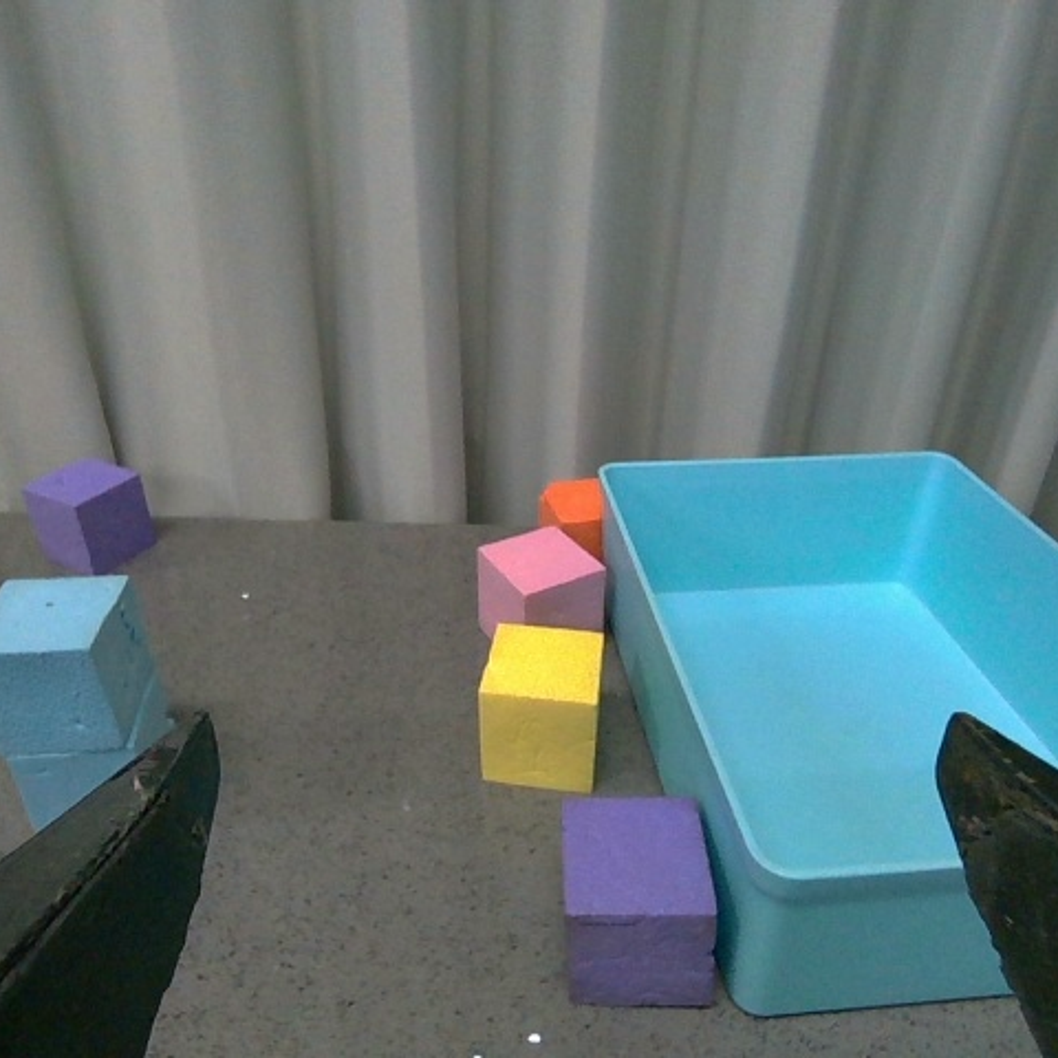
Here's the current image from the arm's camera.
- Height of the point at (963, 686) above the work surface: 0.0 centimeters
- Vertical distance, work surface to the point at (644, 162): 26.3 centimeters
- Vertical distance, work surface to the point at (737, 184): 25.2 centimeters
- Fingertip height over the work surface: 27.6 centimeters
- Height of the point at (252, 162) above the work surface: 27.2 centimeters
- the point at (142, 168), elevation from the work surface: 26.8 centimeters
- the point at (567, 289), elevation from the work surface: 18.0 centimeters
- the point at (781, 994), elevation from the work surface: 1.8 centimeters
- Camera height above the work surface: 34.6 centimeters
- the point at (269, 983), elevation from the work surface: 0.0 centimeters
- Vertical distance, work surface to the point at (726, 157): 26.8 centimeters
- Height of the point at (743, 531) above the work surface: 4.6 centimeters
